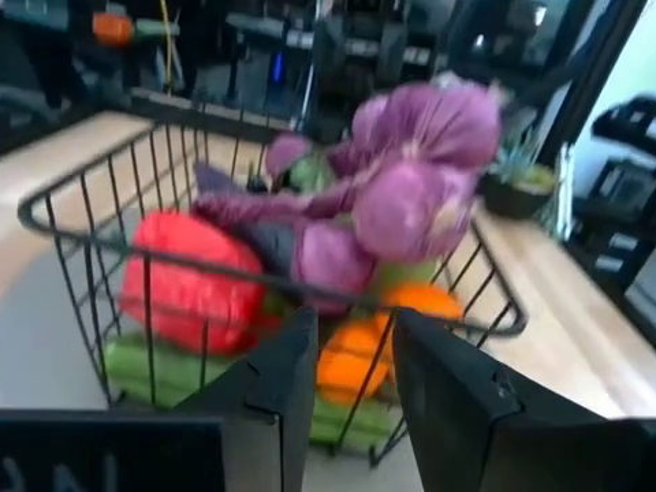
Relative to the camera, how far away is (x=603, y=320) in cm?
49.2

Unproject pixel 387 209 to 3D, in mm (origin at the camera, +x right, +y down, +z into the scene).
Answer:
(28, -17, 215)

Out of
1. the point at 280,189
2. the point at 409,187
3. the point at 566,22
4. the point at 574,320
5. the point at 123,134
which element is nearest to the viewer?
the point at 409,187

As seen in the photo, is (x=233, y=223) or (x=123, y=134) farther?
(x=123, y=134)

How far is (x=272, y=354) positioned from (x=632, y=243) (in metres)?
0.910

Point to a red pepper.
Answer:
(183, 279)

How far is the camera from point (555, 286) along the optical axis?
540 mm

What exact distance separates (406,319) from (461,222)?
0.148 metres

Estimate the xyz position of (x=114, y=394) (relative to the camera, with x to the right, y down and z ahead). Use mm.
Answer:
(-127, 88, 257)

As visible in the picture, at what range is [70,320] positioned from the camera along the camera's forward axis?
0.299 meters

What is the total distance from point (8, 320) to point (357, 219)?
0.797 feet

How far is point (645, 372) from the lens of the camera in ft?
1.386

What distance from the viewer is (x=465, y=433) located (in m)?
0.067

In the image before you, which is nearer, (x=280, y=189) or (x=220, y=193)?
(x=220, y=193)

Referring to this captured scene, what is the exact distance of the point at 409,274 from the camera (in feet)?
0.901

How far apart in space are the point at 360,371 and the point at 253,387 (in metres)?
0.177

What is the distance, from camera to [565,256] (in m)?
0.633

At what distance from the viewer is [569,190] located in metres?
0.701
